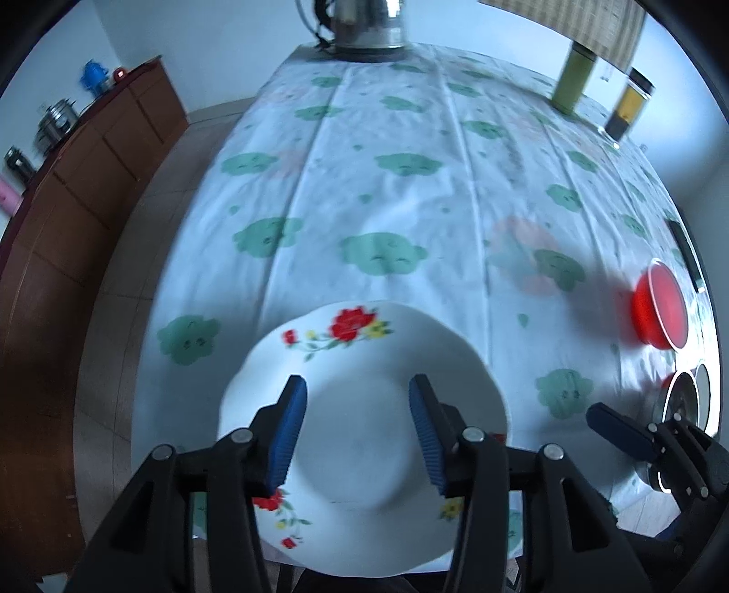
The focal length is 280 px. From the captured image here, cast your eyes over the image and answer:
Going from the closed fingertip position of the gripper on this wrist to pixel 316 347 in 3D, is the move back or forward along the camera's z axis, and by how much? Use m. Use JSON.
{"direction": "forward", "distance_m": 0.041}

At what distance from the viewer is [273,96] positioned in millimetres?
342

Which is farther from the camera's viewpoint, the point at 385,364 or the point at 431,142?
the point at 431,142

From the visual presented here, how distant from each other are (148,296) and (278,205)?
4.373 feet

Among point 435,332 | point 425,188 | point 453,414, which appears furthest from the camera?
point 425,188

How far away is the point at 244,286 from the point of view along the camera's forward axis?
0.739 ft

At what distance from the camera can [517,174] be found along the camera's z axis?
267mm

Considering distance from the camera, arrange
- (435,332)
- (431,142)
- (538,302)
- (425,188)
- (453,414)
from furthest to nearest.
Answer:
(431,142)
(425,188)
(538,302)
(435,332)
(453,414)

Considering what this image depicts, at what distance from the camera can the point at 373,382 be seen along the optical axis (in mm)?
188

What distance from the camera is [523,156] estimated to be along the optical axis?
0.28 meters

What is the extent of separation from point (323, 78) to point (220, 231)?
355 mm

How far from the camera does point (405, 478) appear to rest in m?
0.17

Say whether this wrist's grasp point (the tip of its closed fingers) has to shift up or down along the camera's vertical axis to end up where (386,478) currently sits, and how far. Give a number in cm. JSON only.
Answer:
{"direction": "down", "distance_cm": 8.1}

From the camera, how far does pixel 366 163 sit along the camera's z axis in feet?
0.89

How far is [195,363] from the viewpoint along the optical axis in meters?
0.20

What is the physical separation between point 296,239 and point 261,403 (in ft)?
0.47

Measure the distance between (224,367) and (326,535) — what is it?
147 millimetres

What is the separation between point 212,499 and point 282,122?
0.41 m

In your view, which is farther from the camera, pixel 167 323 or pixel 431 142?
pixel 431 142

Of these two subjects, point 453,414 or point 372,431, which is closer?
point 453,414

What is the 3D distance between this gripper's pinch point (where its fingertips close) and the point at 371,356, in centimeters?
4.9

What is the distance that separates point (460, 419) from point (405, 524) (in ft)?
0.39

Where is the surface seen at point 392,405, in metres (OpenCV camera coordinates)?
(0.025, 0.065, 0.185)

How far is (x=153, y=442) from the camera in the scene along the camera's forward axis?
0.18 metres

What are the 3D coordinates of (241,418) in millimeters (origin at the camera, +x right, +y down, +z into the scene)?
(-74, 68, 159)

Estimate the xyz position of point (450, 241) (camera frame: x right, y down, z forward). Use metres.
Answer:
(0.084, -0.063, 0.234)

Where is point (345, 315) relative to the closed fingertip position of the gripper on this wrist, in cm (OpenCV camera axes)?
(-0.7, -3.2, 3.9)
